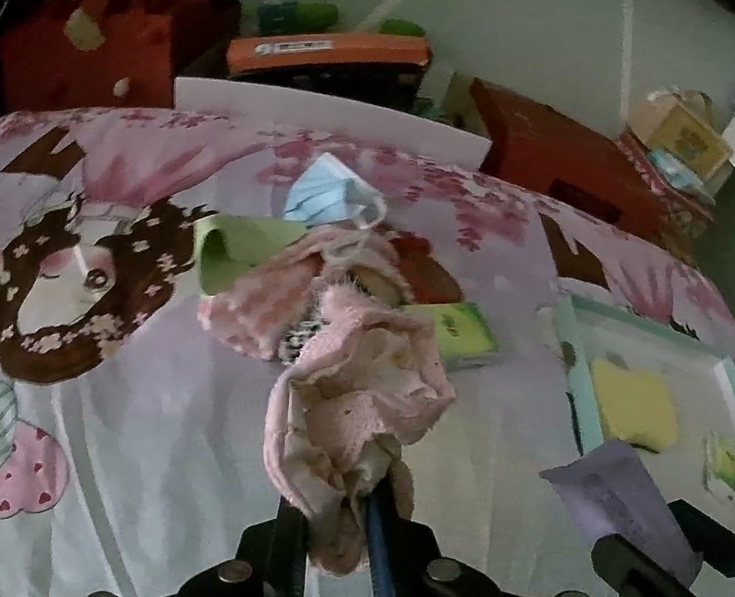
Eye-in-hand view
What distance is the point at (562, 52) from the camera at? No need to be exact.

Roughly 68 centimeters.

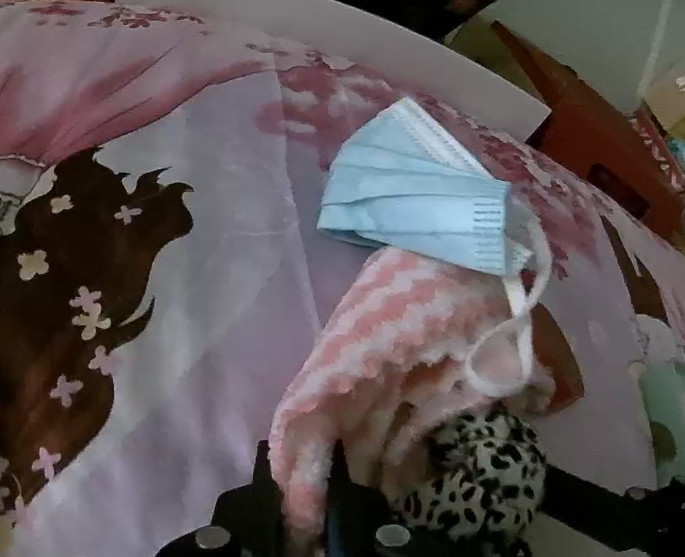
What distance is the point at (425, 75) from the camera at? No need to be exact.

Roughly 35 centimeters.

